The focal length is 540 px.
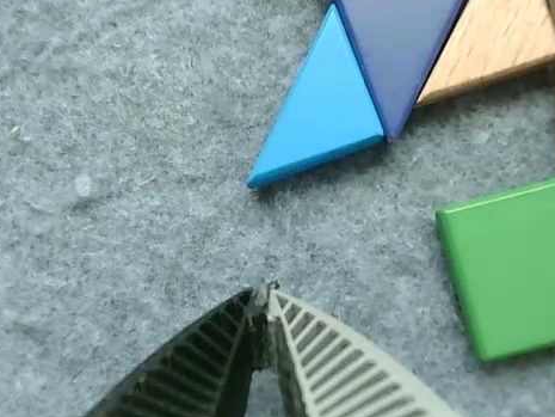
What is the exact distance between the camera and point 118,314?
0.138m

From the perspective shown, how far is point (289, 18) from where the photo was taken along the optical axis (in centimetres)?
13.8

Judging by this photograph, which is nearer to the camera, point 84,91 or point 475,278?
point 475,278

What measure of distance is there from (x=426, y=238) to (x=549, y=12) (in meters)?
0.058

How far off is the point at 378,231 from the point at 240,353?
4.6 centimetres

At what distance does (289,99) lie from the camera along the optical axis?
128 mm

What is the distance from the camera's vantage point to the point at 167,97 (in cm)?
14.1

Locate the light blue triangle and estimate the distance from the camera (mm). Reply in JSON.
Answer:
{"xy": [321, 106], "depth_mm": 126}

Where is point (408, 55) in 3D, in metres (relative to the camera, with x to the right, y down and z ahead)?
(0.030, -0.035, 0.124)

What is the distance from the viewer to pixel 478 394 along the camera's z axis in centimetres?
12.5

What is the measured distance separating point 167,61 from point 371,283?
77mm

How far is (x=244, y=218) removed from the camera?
13.6 cm

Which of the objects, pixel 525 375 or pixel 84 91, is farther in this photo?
pixel 84 91

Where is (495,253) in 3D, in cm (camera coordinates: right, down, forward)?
(4.8, 1.0, 11.7)

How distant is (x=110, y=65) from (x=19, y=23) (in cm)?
2.8

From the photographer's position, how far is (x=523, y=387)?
0.123 m

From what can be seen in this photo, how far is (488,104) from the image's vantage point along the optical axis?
0.426 ft
